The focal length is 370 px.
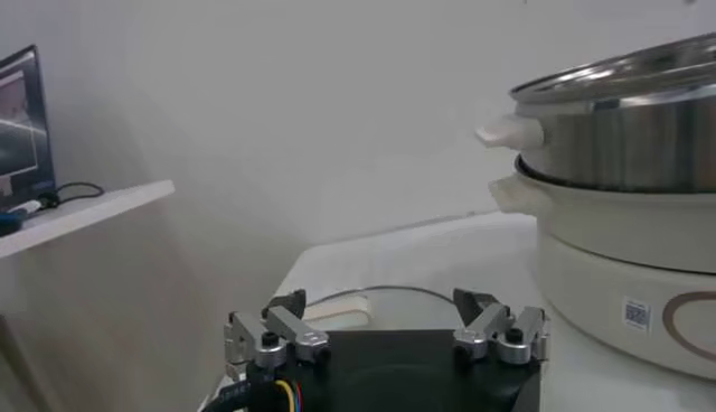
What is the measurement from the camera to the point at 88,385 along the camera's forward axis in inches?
38.39

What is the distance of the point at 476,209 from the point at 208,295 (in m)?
0.60

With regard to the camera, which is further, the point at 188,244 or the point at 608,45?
the point at 188,244

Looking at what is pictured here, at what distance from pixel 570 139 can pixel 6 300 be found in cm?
126.2

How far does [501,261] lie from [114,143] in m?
0.76

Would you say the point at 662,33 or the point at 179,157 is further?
the point at 179,157

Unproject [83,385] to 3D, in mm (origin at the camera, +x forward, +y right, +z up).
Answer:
(978, -735, -463)

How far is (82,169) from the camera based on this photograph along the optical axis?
0.77 meters

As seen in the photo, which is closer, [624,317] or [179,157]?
[624,317]

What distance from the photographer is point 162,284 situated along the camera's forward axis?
83.5cm

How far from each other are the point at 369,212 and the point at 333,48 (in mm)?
297

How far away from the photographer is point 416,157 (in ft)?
2.18

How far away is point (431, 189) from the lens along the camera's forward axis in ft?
2.23

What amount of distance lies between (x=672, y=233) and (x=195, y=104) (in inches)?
28.36

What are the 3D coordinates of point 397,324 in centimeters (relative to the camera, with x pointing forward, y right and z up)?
(41.5, 4.4, -12.5)

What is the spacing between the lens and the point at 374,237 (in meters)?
0.70

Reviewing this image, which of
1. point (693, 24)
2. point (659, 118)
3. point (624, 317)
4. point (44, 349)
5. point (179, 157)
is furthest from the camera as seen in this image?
point (44, 349)

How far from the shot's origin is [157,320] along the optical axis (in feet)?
2.85

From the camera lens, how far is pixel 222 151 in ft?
2.35

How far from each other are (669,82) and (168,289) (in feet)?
2.99

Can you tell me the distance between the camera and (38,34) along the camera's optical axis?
0.70 meters

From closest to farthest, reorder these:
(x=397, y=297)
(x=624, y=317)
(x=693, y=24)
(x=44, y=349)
(x=624, y=317)
(x=397, y=297)
(x=693, y=24)
(x=44, y=349)

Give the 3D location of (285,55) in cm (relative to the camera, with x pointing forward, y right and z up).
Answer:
(64.3, -12.7, 27.3)
